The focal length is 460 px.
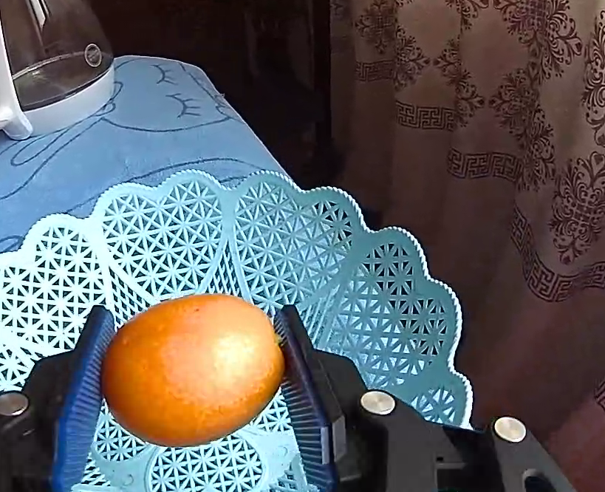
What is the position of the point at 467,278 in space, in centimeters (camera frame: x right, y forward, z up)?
(33.0, 86.0, -6.7)

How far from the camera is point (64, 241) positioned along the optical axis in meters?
0.21

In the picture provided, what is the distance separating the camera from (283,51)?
1233 mm

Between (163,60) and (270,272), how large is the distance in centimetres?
40.6

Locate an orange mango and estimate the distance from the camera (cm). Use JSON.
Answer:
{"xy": [193, 369], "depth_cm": 9.2}

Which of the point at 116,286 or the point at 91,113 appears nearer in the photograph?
the point at 116,286

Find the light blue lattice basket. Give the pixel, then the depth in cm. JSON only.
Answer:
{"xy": [380, 281], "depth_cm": 20.9}

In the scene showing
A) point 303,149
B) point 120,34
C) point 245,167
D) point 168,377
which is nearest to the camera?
point 168,377

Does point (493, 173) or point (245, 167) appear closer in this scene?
point (245, 167)

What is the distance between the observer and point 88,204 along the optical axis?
0.992ft

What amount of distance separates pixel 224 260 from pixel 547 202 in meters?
0.47

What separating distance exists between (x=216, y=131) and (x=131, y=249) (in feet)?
0.58

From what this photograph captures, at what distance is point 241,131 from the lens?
1.284 feet

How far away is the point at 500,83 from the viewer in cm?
63.8

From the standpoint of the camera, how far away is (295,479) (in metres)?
0.17

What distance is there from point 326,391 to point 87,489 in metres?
0.13

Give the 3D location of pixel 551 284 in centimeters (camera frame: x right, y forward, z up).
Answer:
(33.2, 53.2, -5.6)

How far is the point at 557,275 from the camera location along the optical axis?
520mm

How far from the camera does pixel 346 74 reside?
3.738 feet
